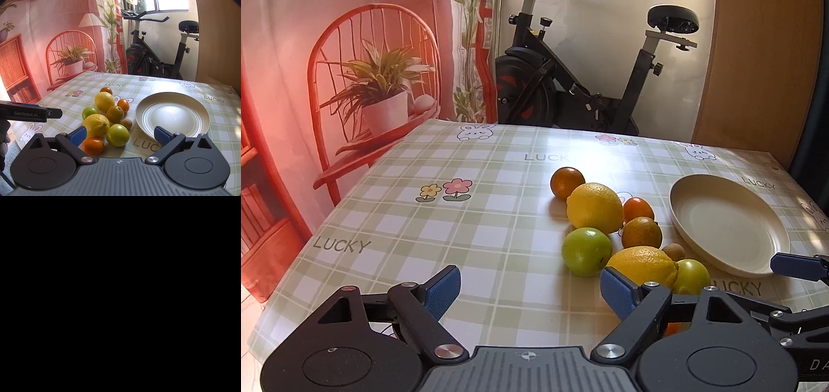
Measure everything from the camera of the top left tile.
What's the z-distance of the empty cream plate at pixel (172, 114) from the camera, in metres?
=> 0.27 metres.
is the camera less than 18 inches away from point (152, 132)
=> Yes.
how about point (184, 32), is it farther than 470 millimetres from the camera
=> Yes.
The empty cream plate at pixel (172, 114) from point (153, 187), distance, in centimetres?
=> 27 centimetres.
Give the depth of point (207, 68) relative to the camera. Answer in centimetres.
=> 46 centimetres.
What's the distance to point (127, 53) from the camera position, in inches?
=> 53 inches.
